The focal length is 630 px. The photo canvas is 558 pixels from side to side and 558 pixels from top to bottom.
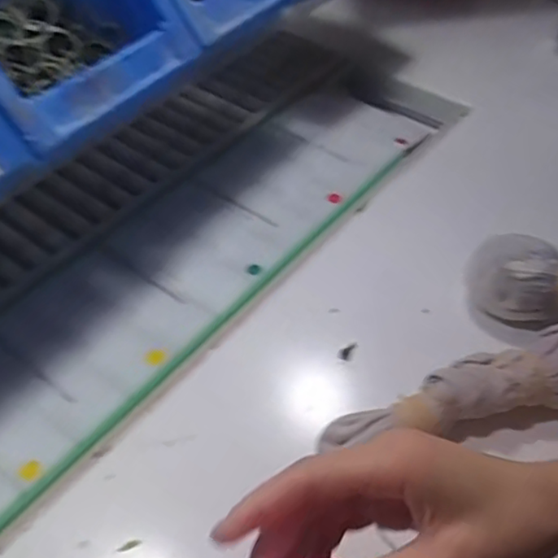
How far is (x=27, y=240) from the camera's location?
48.9 centimetres

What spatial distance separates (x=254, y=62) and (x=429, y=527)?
50.6 centimetres

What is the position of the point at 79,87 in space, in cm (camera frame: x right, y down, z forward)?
(-10.6, -10.2, 34.7)

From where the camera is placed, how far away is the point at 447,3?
810 mm

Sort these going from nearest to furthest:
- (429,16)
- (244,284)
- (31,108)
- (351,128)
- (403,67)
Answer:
(31,108) → (244,284) → (351,128) → (403,67) → (429,16)

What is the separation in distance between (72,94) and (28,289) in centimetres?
16.6

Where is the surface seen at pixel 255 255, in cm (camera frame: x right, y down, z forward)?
(-1.7, -1.7, 45.8)

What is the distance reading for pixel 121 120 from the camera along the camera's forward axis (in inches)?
22.86

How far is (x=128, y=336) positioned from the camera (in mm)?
411

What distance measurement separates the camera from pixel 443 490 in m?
0.23

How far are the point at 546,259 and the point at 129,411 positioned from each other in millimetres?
276

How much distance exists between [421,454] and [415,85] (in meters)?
0.47

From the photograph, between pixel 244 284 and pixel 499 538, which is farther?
pixel 244 284

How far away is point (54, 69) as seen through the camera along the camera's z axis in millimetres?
389

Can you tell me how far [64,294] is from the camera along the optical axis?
1.456ft

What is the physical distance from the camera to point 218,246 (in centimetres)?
45.9

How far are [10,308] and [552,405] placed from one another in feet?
1.17

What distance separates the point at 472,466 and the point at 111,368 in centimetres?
23.8

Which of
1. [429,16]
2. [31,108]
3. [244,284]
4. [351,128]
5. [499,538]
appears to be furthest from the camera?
[429,16]

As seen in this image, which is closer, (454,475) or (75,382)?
(454,475)

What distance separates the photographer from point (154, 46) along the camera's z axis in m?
0.37

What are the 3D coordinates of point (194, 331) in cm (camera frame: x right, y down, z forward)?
(-5.4, 3.4, 41.4)

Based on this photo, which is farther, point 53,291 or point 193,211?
point 193,211
